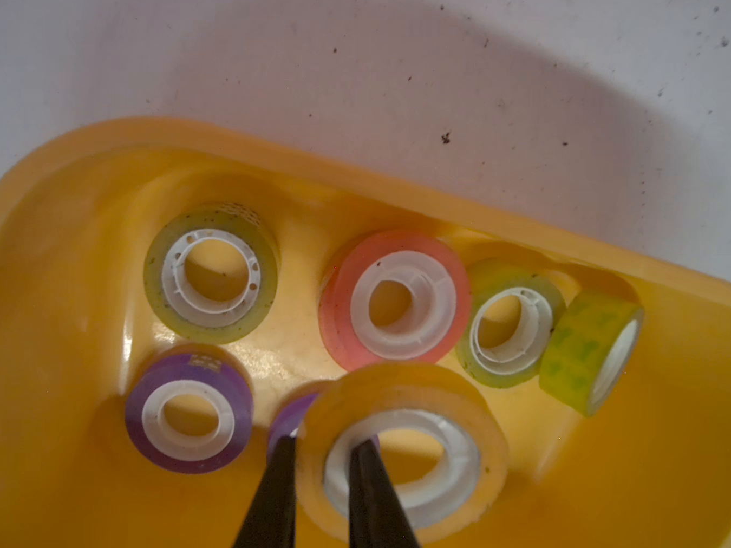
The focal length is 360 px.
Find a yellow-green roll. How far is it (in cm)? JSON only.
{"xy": [205, 320], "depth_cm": 14.0}
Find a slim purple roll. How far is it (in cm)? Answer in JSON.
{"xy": [180, 372], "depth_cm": 15.3}
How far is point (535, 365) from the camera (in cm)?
15.2
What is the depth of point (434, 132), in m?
0.142
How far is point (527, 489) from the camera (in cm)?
19.3
